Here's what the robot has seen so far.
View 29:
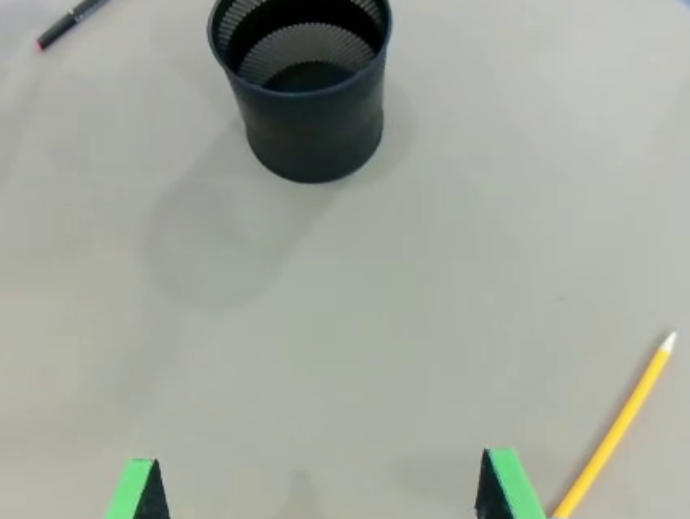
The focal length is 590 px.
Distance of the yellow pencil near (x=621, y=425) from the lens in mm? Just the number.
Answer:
291
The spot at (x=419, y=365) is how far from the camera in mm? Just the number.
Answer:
308
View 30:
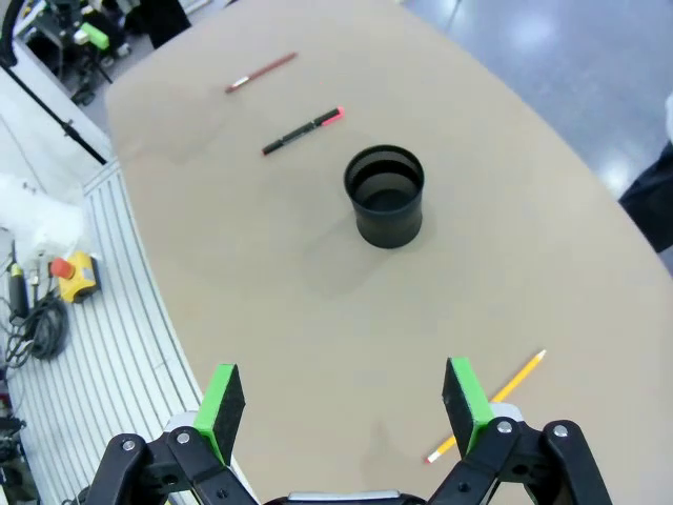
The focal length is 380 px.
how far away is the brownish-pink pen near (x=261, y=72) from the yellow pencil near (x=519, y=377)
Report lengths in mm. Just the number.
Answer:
609
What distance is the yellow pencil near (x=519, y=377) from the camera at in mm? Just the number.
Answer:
377
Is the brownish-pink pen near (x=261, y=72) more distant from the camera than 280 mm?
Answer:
yes
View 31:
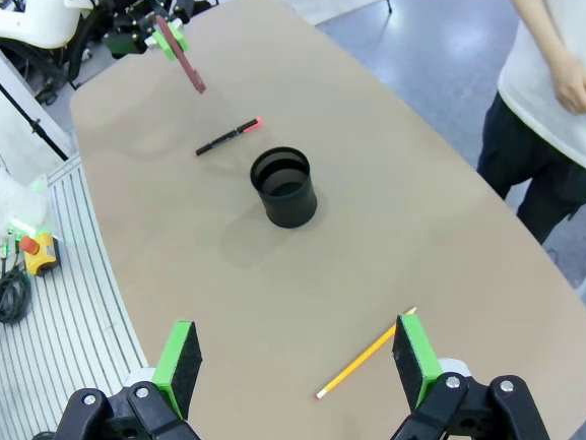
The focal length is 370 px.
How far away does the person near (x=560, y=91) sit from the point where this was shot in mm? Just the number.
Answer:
464
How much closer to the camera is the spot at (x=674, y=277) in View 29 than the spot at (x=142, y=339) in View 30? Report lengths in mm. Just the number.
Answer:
311
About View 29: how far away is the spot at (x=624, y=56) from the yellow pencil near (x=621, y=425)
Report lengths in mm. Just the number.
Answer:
242
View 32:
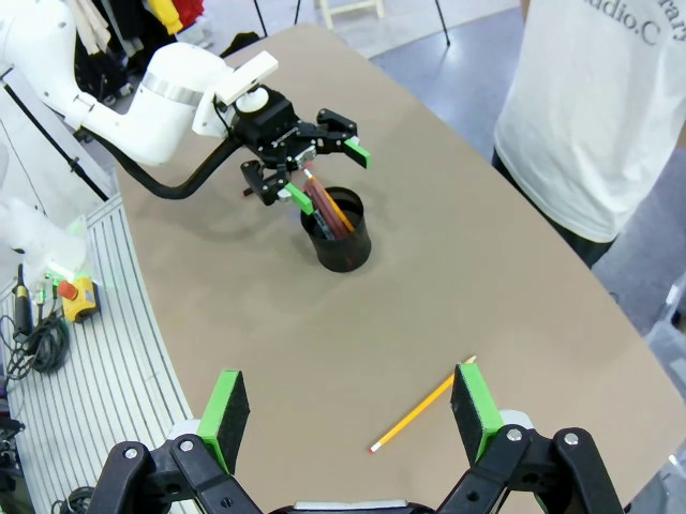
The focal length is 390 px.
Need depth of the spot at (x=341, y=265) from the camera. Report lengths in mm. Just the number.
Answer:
545
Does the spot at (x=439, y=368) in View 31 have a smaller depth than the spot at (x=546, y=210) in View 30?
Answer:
yes
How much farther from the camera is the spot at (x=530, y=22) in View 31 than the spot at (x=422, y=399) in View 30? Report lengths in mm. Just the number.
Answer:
60
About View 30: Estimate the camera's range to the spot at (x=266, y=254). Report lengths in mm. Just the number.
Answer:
486
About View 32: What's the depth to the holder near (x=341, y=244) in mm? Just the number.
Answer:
493
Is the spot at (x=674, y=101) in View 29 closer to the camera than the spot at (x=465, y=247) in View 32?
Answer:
yes
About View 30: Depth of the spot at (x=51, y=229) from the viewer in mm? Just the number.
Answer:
649
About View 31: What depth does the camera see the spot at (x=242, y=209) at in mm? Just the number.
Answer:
591
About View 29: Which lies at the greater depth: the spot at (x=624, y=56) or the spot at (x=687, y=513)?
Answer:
spot at (x=624, y=56)
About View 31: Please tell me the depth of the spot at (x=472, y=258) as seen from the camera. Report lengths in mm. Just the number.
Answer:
497
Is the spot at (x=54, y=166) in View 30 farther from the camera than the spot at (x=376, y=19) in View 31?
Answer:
no
